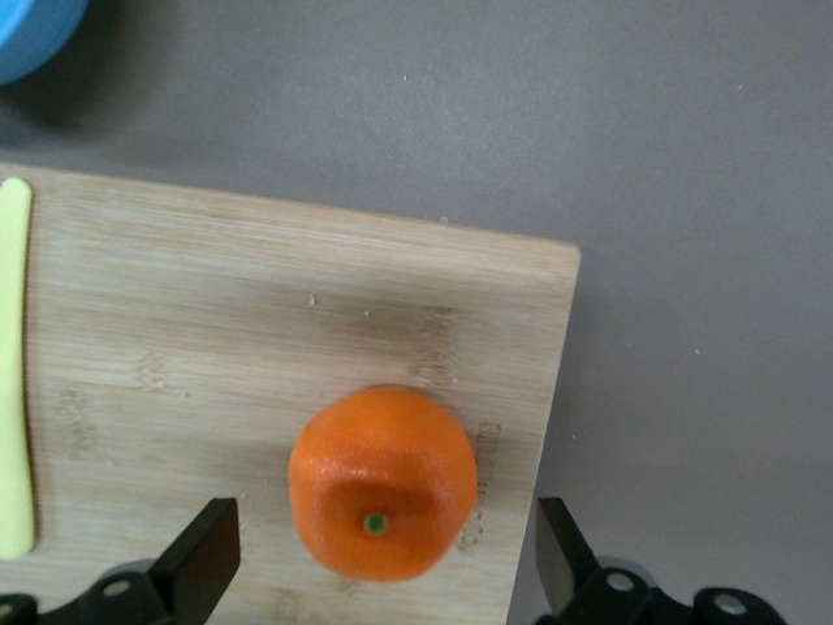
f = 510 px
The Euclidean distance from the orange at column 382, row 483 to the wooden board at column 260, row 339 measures 8.6 centimeters.
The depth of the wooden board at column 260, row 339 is 21.9 centimeters.
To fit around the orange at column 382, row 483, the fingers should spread 7.0 centimeters.
